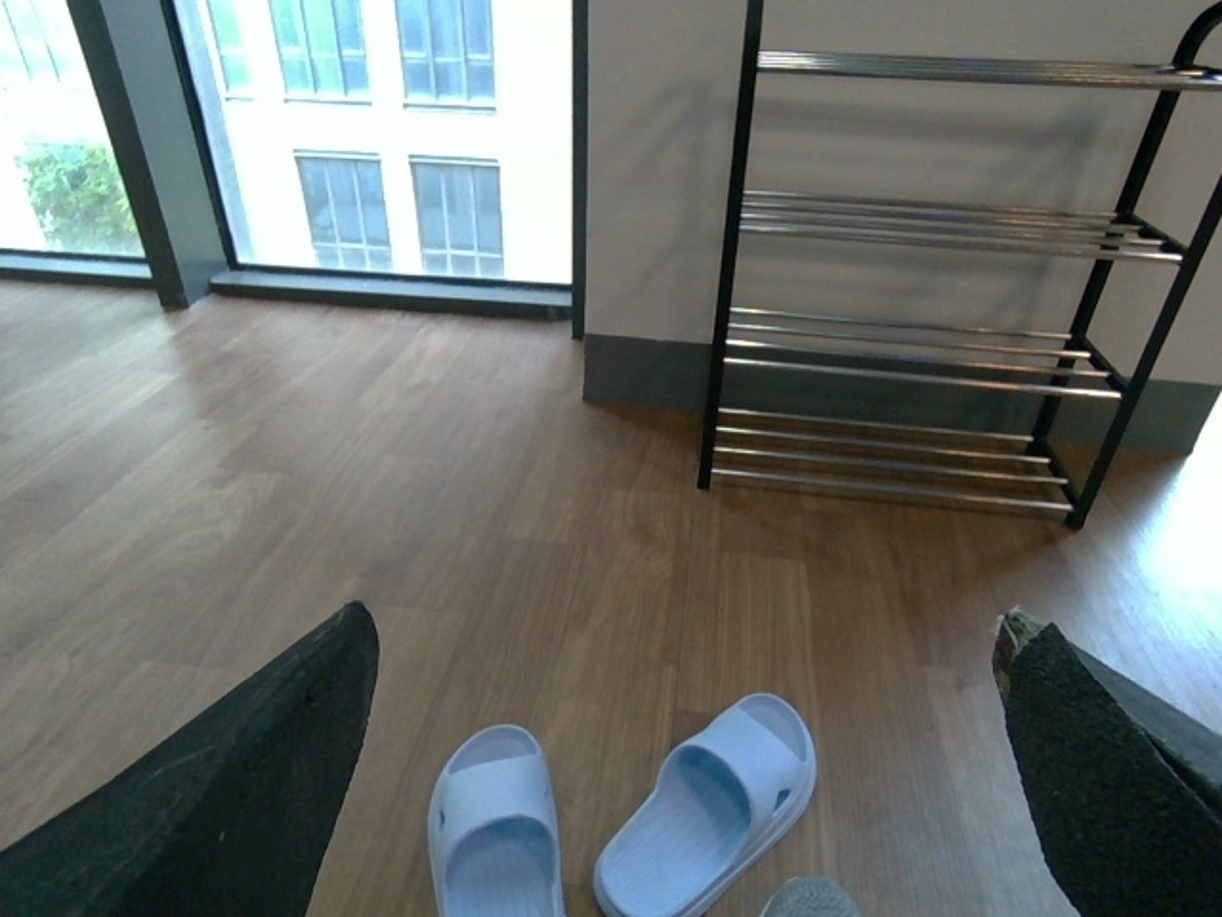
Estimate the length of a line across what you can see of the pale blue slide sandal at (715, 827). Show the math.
True span: about 9.8 cm
Opposite edges: (661, 773), (750, 863)
Span in pixels = sqrt((750 - 661)^2 + (863 - 773)^2) = 127 px
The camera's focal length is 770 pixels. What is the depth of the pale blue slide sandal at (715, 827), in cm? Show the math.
Distance = focal length * true span / span in pixels = 770 * 9.8 / 127 = 59.4 cm
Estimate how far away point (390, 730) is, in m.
0.703
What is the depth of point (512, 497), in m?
1.021
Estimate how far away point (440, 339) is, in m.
1.494
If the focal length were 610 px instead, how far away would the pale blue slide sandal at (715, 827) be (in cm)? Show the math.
Distance = focal length * true span / span in pixels = 610 * 9.8 / 127 = 47.1 cm
